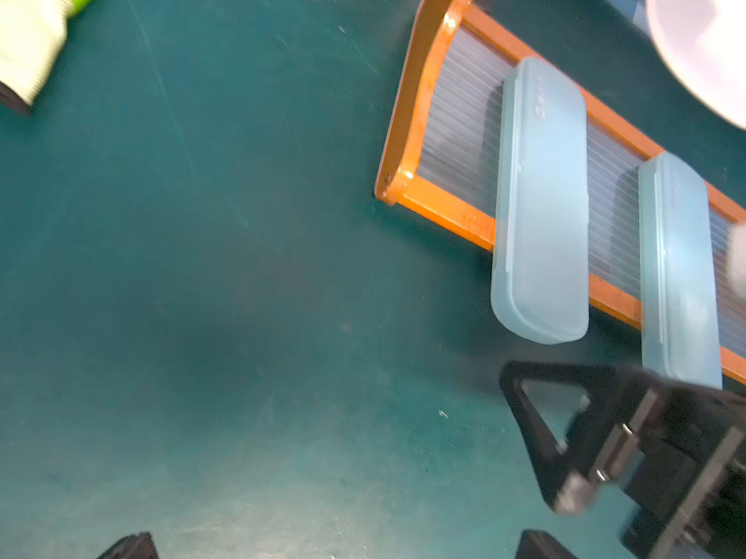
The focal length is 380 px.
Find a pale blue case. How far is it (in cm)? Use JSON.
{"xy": [541, 237], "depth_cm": 25.1}
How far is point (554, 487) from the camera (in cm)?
16.5
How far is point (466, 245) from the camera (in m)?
0.281
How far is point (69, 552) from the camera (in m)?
0.169
